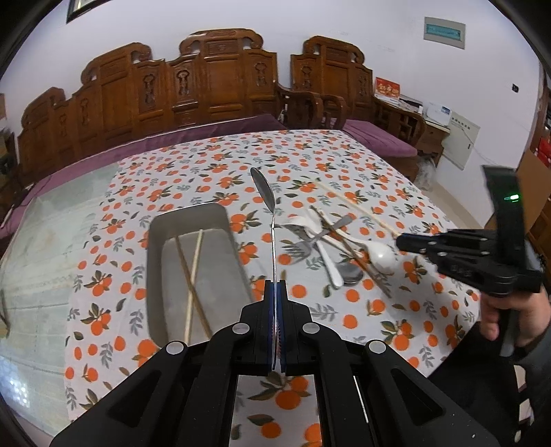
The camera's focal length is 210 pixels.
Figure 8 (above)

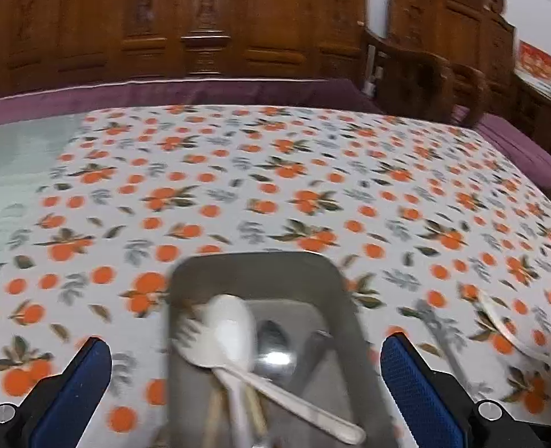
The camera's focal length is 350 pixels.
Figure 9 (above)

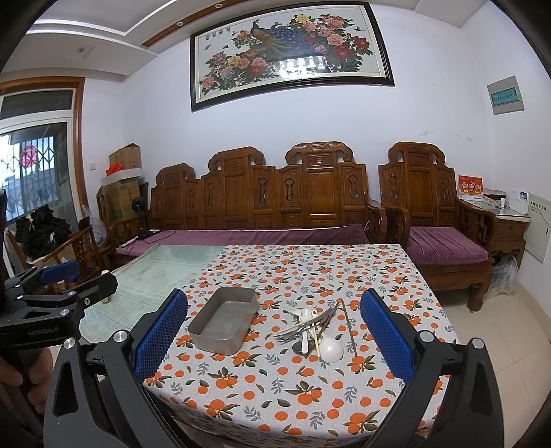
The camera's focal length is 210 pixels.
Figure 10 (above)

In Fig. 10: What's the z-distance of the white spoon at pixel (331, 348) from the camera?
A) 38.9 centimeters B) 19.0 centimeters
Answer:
A)
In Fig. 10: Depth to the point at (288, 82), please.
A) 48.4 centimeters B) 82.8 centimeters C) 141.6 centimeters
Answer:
C)
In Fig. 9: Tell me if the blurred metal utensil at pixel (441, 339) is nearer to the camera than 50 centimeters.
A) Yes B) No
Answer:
A)
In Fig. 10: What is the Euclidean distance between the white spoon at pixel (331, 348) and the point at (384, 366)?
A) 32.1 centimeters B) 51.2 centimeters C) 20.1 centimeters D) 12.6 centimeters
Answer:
D)
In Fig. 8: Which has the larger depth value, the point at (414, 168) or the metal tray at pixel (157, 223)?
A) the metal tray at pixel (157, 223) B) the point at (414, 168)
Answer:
B)
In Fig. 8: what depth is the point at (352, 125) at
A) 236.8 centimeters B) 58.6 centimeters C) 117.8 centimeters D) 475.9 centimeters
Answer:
C)
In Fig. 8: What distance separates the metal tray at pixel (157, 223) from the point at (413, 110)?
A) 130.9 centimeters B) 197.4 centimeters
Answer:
B)
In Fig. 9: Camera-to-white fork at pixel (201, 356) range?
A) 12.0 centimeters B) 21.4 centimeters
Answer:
B)
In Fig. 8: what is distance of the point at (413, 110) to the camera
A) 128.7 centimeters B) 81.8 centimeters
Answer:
A)
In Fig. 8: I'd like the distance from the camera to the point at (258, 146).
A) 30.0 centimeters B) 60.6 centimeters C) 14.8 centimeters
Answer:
B)
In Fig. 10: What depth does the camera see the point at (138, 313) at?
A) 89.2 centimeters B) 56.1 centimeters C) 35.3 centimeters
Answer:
B)
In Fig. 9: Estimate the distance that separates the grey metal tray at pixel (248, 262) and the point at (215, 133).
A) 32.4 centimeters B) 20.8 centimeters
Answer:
A)
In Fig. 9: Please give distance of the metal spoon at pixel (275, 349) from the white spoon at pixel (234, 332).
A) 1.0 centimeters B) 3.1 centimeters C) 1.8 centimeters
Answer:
B)
